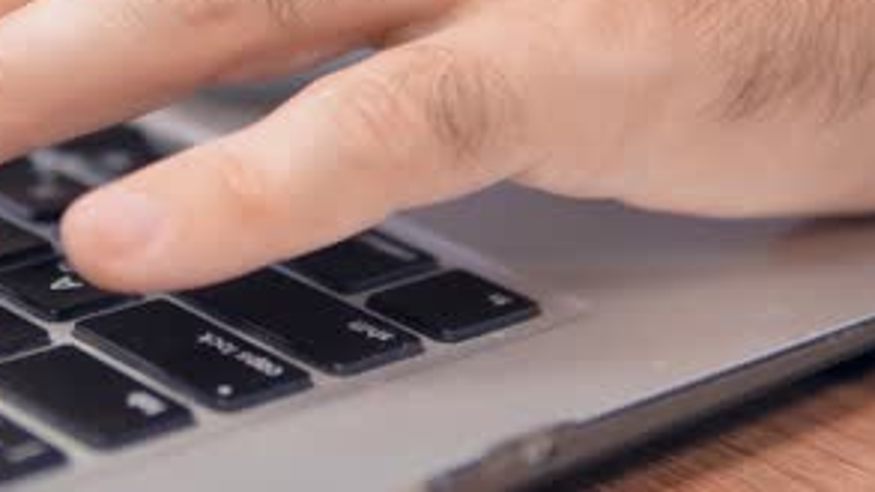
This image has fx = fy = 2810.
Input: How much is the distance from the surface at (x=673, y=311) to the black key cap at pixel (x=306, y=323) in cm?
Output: 4.9 cm
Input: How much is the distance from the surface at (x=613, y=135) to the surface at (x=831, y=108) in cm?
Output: 3.6 cm
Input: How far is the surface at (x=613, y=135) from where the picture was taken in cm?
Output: 37.0 cm
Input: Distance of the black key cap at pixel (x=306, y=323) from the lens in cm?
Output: 34.7 cm
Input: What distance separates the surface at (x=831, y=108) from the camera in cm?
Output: 38.7 cm
